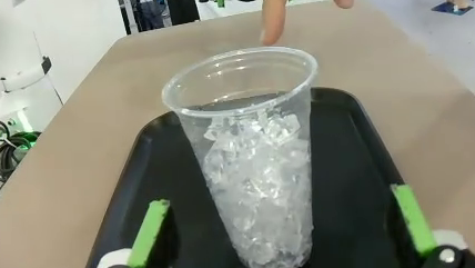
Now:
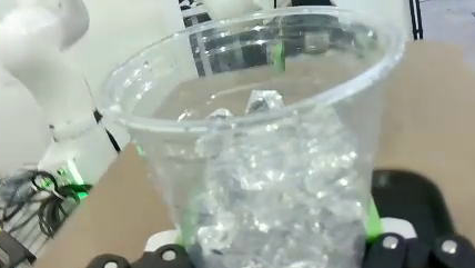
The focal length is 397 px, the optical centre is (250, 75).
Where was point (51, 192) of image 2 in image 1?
[4, 141]
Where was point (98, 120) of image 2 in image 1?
[46, 71]
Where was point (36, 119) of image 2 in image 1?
out of view
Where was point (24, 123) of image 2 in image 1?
out of view
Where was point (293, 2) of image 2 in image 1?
out of view
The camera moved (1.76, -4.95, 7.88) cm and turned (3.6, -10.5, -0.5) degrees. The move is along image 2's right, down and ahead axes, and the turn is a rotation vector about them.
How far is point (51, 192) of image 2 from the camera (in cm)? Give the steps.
Same point in image 1: (4, 141)
Lens distortion: too large to triangulate
Depth by eye: about 67.5 cm
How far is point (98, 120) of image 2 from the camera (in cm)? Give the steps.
Same point in image 1: (46, 71)
Lens distortion: too large to triangulate
Depth by eye: about 75.5 cm
